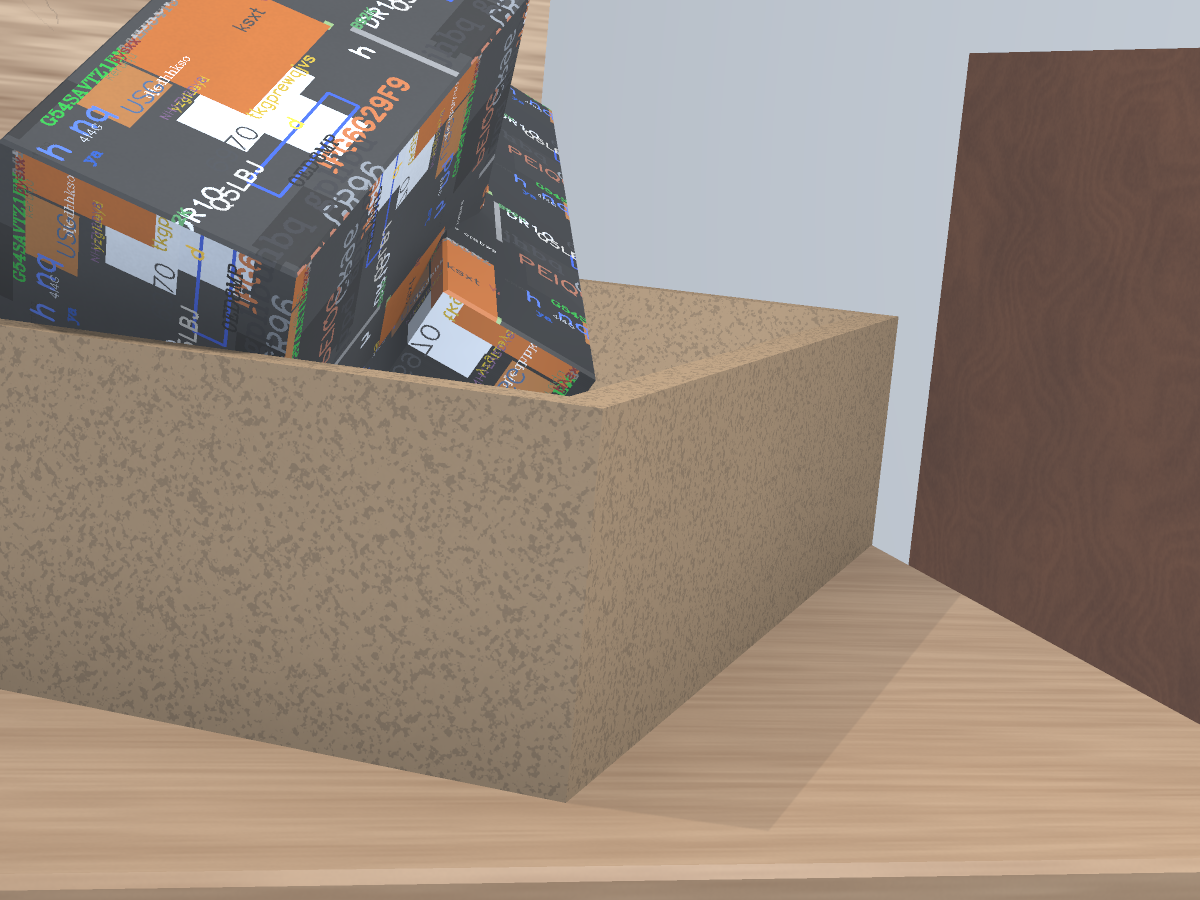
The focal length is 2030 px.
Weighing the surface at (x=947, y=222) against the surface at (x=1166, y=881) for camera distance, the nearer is the surface at (x=1166, y=881).
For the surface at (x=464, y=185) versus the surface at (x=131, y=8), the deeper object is the surface at (x=131, y=8).
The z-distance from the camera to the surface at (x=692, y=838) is 368 millimetres.
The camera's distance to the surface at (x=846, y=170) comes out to 4442 millimetres.
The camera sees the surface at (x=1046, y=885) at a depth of 373 millimetres.
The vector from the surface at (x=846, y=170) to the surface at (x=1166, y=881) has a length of 4143 millimetres.
